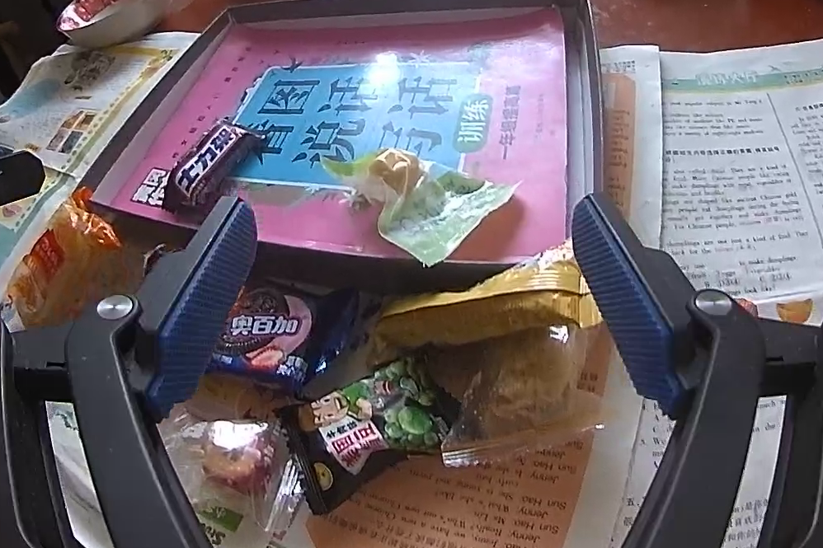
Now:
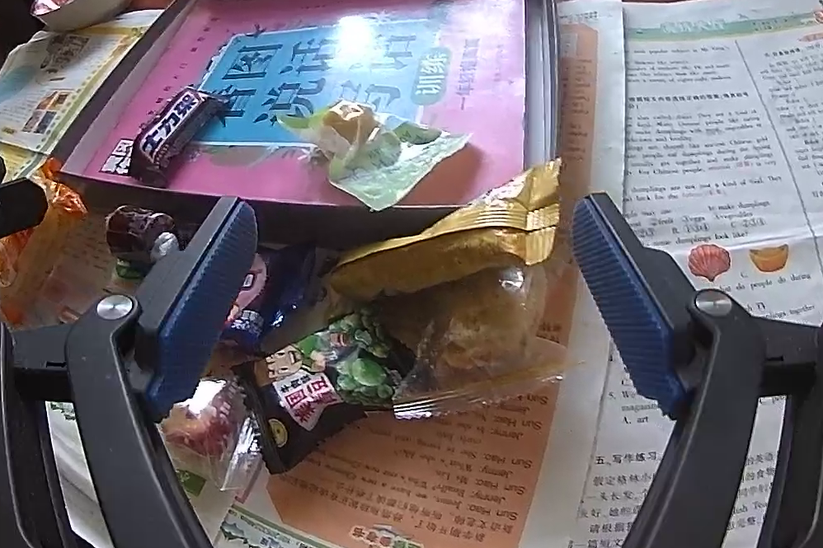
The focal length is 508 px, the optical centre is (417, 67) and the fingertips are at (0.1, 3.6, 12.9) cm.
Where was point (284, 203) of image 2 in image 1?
[328, 251]
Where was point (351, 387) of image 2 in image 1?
[398, 435]
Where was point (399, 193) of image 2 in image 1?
[448, 247]
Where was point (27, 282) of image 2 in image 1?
[55, 310]
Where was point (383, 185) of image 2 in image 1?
[430, 237]
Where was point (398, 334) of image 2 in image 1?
[443, 383]
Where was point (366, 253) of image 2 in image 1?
[416, 307]
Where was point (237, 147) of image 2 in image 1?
[276, 186]
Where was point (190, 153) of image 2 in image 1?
[227, 190]
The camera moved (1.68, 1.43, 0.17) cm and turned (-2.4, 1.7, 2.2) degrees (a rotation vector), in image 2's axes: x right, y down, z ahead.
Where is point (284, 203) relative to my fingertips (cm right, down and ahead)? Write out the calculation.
In image 1: (328, 251)
Lens distortion: too large to triangulate
Depth by eye: about 20.4 cm
Right of the camera: about -5.6 cm
Down from the camera: about 5.7 cm
From the fingertips = (right, down, depth) - fingertips = (-5.6, 5.7, 20.4) - (0.1, 3.6, 12.9) = (-5.7, 2.1, 7.5) cm
Between the fingers? no
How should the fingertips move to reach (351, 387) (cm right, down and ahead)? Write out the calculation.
In image 1: (398, 435)
Lens distortion: too large to triangulate
Depth by eye: about 15.0 cm
Right of the camera: about -2.3 cm
Down from the camera: about 11.1 cm
From the fingertips = (right, down, depth) - fingertips = (-2.3, 11.1, 15.0) - (0.1, 3.6, 12.9) = (-2.4, 7.5, 2.1) cm
Between the fingers? no
